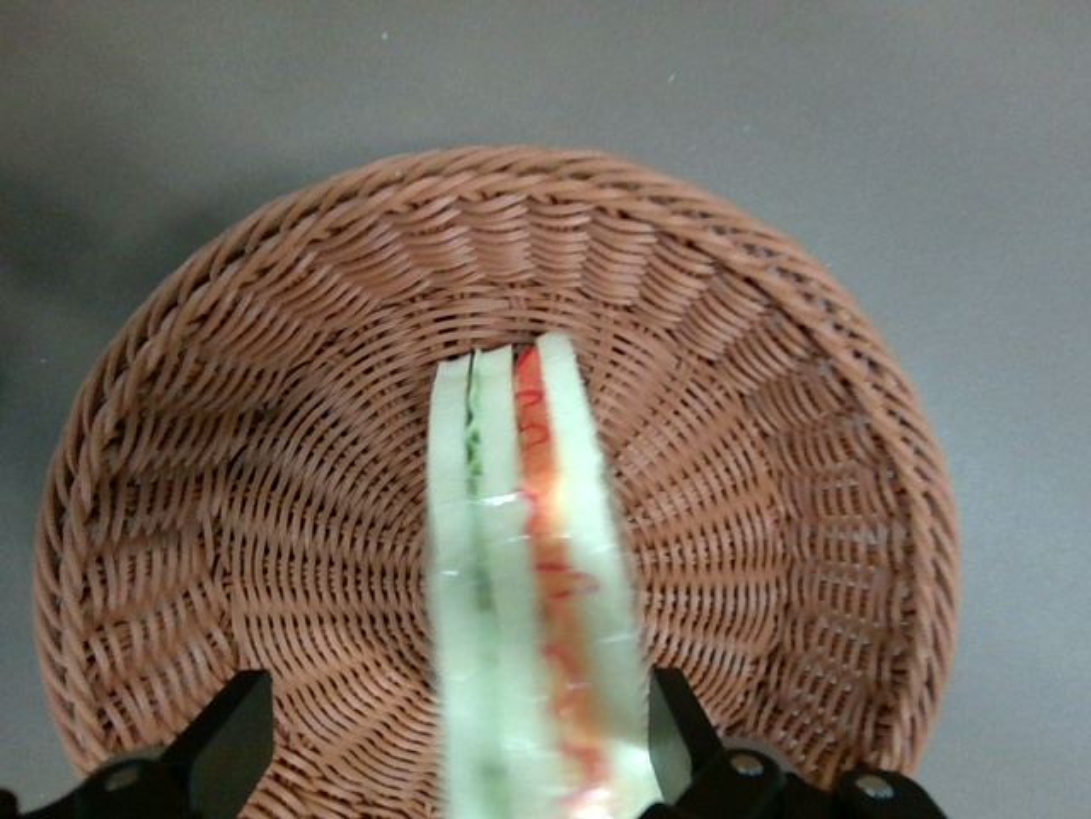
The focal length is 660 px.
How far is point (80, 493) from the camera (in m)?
0.20
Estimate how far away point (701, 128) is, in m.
0.25
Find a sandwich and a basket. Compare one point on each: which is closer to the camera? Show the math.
Sandwich: at (531, 598), depth ≈ 16.3 cm
Basket: at (207, 514), depth ≈ 23.8 cm
Compare the depths: 16.3 < 23.8
Closer: sandwich
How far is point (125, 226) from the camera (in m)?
0.24
